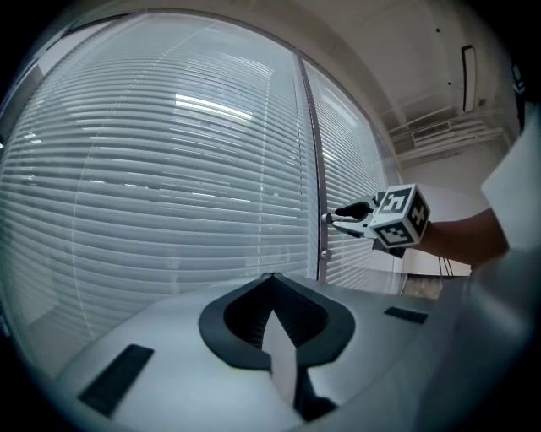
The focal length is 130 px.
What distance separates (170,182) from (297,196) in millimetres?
275

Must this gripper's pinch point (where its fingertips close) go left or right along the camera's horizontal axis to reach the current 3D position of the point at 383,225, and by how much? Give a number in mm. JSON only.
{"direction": "right", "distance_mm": 159}

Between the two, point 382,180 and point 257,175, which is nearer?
point 257,175

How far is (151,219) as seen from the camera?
160mm

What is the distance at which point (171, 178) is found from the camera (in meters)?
0.179

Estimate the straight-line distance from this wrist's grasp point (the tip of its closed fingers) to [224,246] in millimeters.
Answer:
142

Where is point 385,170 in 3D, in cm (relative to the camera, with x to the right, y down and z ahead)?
(100.9, -39.4, 87.1)

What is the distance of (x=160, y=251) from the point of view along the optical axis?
16.2cm

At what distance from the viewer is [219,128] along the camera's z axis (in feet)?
0.738

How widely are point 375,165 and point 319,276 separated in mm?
885

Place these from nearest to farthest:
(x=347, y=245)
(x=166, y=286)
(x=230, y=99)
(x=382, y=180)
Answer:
(x=166, y=286) < (x=230, y=99) < (x=347, y=245) < (x=382, y=180)

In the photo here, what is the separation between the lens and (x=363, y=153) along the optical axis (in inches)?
24.10

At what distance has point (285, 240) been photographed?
11.29 inches

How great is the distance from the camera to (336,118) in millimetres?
482

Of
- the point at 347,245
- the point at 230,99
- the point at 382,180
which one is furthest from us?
the point at 382,180

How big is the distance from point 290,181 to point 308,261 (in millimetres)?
210

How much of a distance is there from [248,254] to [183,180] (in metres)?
0.180

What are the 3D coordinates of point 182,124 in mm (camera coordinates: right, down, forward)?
(-169, -173, 184)

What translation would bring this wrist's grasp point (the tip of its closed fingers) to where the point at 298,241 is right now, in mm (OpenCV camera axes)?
(61, 14, 195)

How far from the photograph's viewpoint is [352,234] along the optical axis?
0.810 ft

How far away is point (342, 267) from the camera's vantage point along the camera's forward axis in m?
0.394

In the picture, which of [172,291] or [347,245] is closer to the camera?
[172,291]

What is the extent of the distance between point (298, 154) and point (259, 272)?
0.314m

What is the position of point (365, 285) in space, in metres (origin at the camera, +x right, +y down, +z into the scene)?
(0.462, 0.349, 0.490)

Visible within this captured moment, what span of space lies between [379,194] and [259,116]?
0.336 metres

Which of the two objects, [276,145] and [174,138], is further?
[276,145]

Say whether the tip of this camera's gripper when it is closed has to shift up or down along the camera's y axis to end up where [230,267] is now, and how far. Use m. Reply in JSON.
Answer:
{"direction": "down", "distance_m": 0.044}
